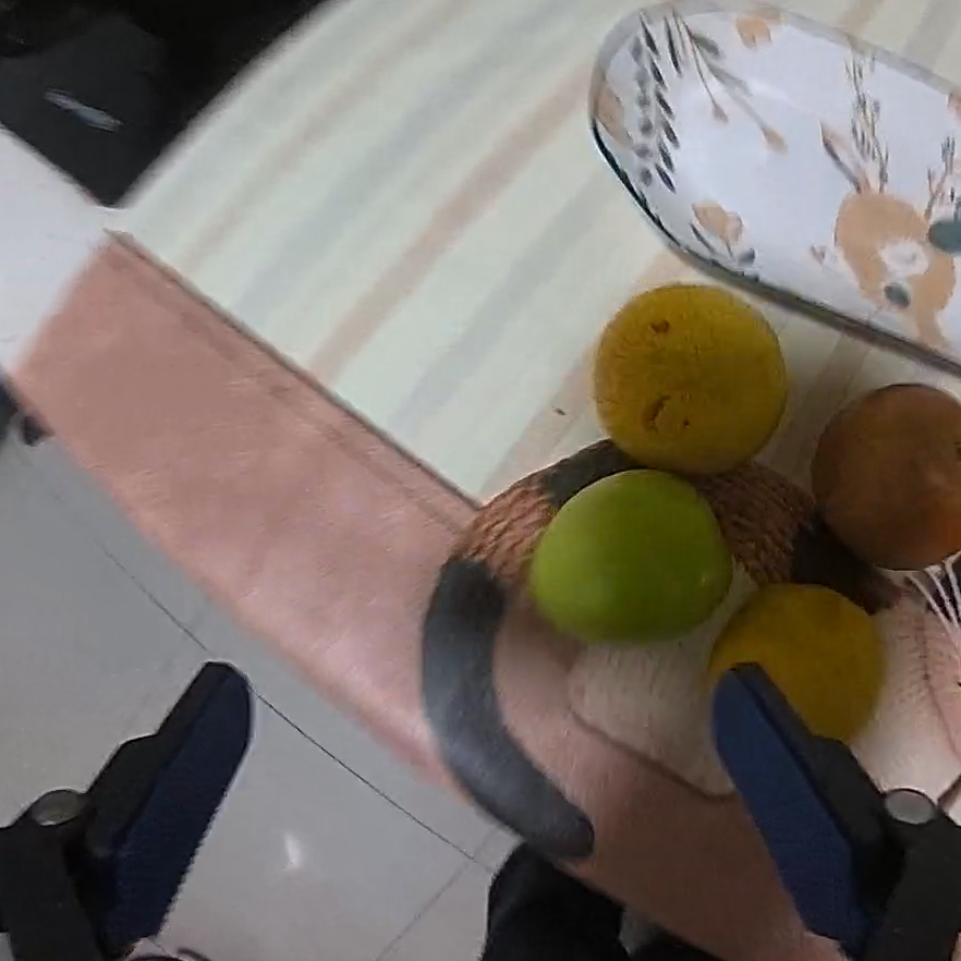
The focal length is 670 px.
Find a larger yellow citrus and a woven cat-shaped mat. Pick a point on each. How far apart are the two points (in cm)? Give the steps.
Larger yellow citrus: pixel (690, 379), depth ≈ 17.9 cm
Woven cat-shaped mat: pixel (649, 704), depth ≈ 21.9 cm
Gap in the image plane ≈ 10.6 cm
Depth gap = 21.9 - 17.9 = 4.0 cm
Total distance = √(gap in the image plane² + depth gap²) = √(10.6² + 4.0²) = 11.3 cm
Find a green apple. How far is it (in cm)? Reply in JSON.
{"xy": [633, 557], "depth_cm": 18.1}
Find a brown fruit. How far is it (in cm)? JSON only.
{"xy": [905, 477], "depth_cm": 17.2}
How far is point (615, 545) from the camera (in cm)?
18.3
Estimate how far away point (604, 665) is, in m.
0.22
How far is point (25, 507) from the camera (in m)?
1.07
